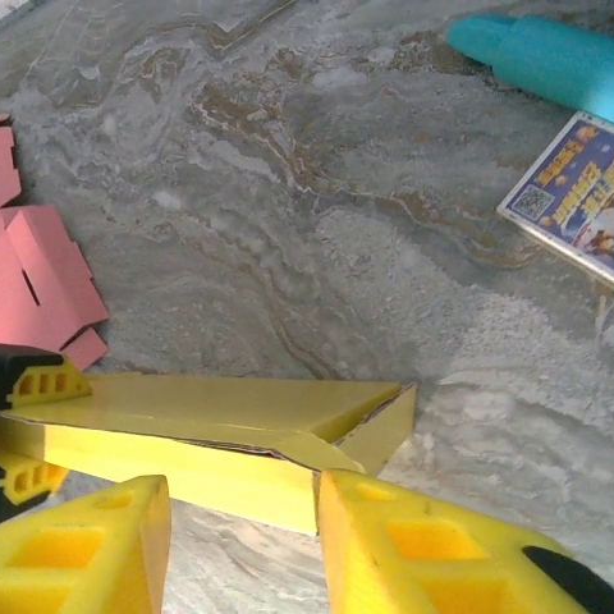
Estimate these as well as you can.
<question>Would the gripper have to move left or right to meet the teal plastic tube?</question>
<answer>right</answer>
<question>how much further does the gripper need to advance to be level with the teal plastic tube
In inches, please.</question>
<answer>7.5</answer>
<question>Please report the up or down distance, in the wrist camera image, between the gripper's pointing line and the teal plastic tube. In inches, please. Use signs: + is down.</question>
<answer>-2.9</answer>
